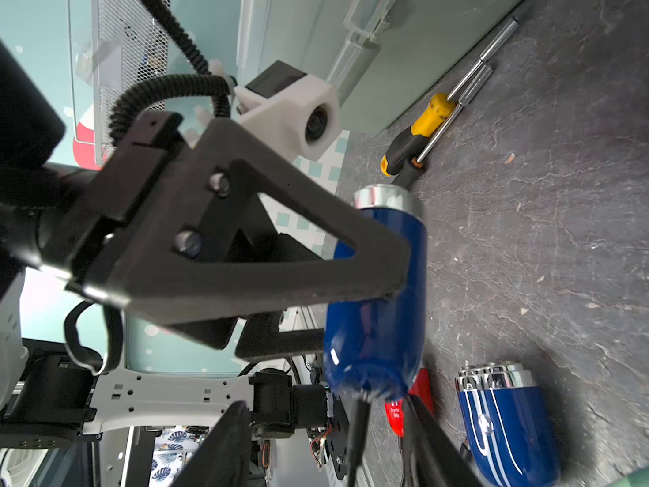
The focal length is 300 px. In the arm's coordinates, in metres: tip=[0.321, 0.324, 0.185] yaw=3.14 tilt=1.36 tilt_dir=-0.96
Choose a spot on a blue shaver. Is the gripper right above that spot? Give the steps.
Blue shaver: pixel (382, 349)
Going straight down, the gripper lands at: (645, 424)
Gap right in the image ≈ 0.020 m (measured in the arm's xy plane; from this camera angle, the point appears left of the landing spot)
Gap up in the image ≈ 0.020 m
Image right, in the arm's axes = (cos(yaw), sin(yaw)) = (cos(3.14), sin(3.14)) = (-1.000, 0.002)
Image up, in the arm's axes = (-sin(yaw), cos(yaw)) = (-0.002, -1.000)
Move = gap right × image right + gap up × image up = 0.020 × (-1.000, 0.002) + 0.020 × (-0.002, -1.000) = (-0.020, -0.020) m
Target = tip + move = (0.321, 0.324) + (-0.020, -0.020) = (0.301, 0.304) m
Length of the move = √((-0.020)² + (-0.020)²) = 0.028 m
Lined up (within 0.02 m)? 0.028 ≥ 0.02, so no
